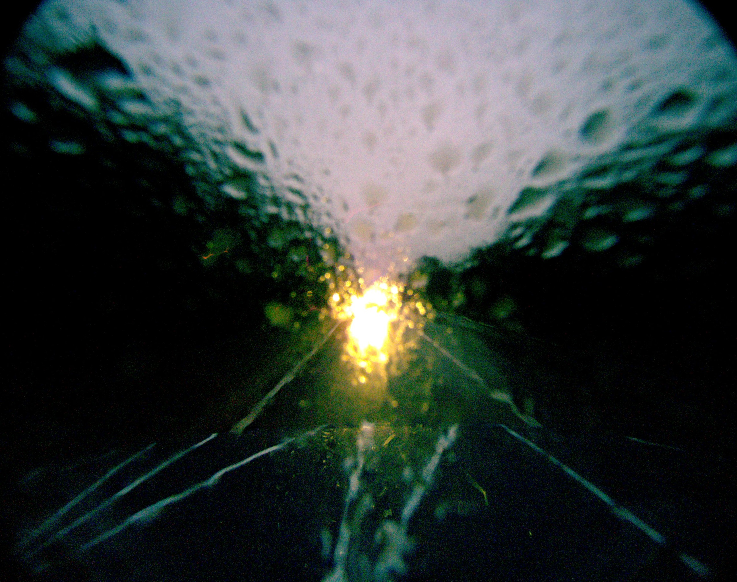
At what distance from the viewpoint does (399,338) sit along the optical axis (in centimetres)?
914

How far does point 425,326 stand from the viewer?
11.7m

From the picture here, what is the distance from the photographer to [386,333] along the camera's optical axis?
401 inches

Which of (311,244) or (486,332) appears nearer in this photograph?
(486,332)

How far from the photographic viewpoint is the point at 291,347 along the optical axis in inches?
327

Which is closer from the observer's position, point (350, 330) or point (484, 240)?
point (350, 330)

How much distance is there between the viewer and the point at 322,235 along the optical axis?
40235mm

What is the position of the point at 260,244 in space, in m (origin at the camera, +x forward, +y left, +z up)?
(20.16, 8.50, 3.82)

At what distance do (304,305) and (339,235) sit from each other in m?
22.8

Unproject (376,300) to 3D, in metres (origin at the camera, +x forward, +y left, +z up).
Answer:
(22.89, -0.53, -0.56)

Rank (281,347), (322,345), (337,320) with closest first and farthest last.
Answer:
(322,345), (281,347), (337,320)

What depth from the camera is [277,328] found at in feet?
45.8

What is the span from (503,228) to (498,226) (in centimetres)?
230

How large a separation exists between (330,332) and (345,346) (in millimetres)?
2832

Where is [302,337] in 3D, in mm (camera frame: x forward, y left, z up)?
(10595, 2750, -1772)

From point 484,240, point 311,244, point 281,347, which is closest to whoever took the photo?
point 281,347

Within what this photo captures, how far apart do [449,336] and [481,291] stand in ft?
111

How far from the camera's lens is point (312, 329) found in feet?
41.3

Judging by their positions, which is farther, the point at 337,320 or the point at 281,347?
the point at 337,320

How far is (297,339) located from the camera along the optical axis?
1035cm

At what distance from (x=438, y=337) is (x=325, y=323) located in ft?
24.9

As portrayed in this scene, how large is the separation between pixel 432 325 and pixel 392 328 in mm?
2158

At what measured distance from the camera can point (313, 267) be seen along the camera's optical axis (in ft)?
127
